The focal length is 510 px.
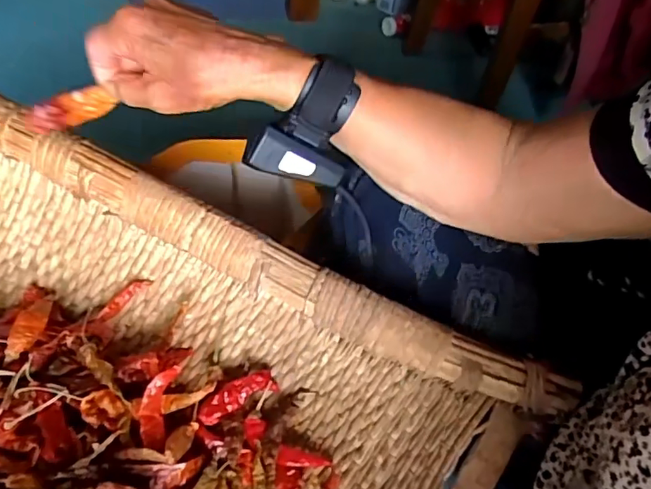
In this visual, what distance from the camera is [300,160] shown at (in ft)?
1.178

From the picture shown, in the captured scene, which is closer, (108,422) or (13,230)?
(108,422)

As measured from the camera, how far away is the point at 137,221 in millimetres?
401

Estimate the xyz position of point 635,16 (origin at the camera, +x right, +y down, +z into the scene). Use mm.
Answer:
(605, -445, 989)

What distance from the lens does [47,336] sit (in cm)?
36.6

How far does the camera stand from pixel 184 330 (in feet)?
1.296

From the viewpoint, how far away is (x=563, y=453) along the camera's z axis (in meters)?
0.329

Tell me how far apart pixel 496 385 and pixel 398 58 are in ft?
5.162

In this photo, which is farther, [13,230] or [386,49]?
[386,49]

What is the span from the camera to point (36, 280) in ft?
1.387

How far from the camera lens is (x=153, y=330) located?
0.398 meters

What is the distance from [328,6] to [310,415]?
1695 mm

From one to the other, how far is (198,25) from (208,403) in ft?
0.820

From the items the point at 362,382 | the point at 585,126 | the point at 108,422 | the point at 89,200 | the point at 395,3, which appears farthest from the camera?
the point at 395,3

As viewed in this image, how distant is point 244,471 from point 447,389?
151 millimetres

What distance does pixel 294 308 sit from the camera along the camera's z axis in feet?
1.271

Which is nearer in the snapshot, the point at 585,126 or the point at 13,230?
the point at 585,126

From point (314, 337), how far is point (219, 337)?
0.074 meters

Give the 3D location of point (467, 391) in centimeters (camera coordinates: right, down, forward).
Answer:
(10.1, 10.4, 36.2)

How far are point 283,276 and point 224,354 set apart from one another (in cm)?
7.7

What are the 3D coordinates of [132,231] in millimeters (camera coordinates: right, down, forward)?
(-157, -11, 412)

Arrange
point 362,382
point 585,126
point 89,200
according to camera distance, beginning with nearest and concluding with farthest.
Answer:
1. point 585,126
2. point 362,382
3. point 89,200

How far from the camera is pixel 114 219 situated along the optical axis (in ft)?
1.356
